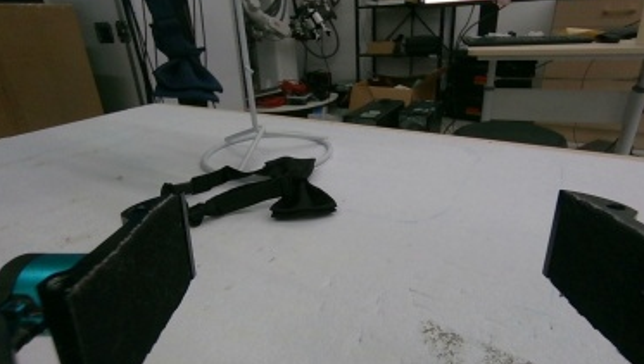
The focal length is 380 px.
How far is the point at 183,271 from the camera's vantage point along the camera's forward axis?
0.081 m

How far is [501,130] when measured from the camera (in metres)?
1.171

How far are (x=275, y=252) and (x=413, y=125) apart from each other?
1626mm

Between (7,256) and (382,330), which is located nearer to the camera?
(382,330)

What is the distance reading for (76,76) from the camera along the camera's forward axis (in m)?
1.854

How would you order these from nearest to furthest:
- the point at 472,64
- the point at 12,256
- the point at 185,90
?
the point at 12,256, the point at 185,90, the point at 472,64

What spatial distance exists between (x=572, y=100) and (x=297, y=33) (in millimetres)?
2113

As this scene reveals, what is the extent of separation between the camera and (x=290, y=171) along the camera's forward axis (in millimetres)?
320

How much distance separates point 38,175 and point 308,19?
117.42 inches

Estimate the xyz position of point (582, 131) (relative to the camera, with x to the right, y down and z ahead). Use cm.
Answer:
(152.9, -29.3, 216.7)

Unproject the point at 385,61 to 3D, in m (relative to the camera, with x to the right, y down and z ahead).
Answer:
(0.544, -1.023, 3.196)

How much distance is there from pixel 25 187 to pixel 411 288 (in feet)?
1.225

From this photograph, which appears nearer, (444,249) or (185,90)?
(444,249)

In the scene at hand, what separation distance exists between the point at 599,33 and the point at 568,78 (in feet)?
2.632

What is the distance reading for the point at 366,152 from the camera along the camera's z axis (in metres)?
0.394

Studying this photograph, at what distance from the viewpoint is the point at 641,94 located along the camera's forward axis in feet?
4.848

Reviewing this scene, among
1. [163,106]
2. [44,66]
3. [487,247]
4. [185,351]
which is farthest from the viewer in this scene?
[44,66]

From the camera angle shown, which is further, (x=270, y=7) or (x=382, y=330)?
(x=270, y=7)

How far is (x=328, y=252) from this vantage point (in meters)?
0.232

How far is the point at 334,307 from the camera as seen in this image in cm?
18.8

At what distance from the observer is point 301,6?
120.41 inches

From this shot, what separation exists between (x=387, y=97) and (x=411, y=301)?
2.536m

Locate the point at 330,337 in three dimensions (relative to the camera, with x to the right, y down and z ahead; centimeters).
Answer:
(0.4, 7.2, 17.1)
